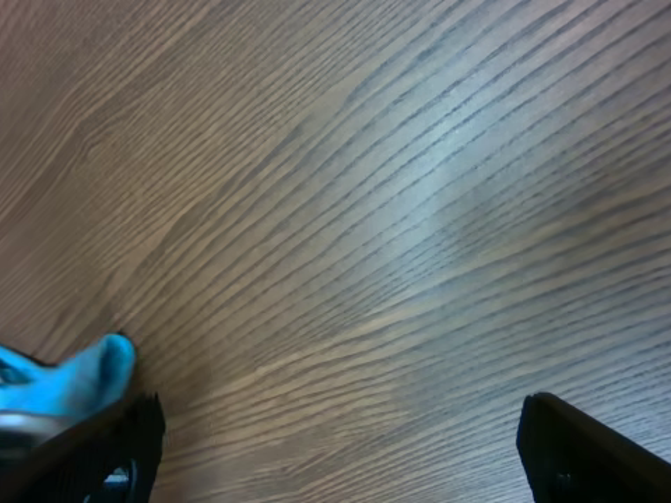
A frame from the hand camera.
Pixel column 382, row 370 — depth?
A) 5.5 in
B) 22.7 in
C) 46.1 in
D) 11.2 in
D
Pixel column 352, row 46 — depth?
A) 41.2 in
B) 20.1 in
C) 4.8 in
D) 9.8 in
D
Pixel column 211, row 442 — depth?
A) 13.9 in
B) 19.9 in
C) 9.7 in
A
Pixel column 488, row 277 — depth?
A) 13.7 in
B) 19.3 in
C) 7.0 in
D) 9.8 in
D
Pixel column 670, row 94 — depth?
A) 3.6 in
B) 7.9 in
B
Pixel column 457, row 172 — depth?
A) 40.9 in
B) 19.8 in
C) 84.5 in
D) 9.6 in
D
